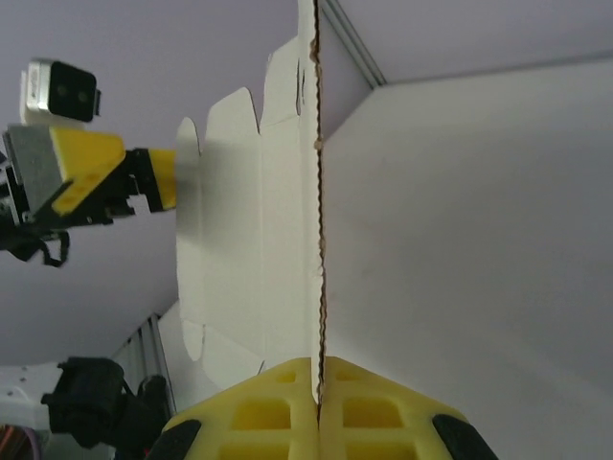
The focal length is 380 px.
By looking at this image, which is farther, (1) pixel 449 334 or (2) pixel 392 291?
(2) pixel 392 291

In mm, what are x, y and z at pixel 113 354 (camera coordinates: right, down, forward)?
(-401, 256, 763)

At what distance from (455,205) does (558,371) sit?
216 mm

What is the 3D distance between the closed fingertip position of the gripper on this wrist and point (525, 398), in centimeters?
25.4

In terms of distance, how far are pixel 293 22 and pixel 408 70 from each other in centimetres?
23.8

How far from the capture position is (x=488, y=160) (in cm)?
45.4

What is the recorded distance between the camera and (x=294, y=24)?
2.284ft

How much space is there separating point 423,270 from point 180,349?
435 mm

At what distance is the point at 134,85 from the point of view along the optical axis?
0.626 metres

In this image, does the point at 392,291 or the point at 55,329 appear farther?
the point at 55,329

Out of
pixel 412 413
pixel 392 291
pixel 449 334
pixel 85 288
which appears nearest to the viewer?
pixel 412 413

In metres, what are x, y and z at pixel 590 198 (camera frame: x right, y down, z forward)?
(0.258, -0.028, 0.339)

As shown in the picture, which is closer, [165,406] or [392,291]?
[392,291]

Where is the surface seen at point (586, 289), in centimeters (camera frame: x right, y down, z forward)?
(22.0, 4.7, 29.2)

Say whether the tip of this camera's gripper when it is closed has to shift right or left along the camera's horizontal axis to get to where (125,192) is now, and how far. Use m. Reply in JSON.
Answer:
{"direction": "left", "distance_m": 0.155}

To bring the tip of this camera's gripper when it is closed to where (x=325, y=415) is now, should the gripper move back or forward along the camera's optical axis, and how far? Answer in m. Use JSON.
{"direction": "back", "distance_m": 0.029}

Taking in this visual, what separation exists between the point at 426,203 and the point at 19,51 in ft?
2.077

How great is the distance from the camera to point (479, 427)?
0.278m

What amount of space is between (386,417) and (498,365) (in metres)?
0.273

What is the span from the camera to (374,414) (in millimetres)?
73

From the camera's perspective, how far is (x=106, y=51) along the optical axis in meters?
0.595

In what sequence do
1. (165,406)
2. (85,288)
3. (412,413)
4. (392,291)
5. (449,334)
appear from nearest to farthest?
(412,413) < (449,334) < (392,291) < (165,406) < (85,288)

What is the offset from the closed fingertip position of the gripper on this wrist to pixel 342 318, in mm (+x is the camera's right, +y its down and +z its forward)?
(39, 68, 344)

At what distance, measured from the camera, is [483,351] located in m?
0.312

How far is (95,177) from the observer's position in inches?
8.55

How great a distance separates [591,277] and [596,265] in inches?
0.46

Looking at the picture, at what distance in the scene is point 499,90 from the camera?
0.532m
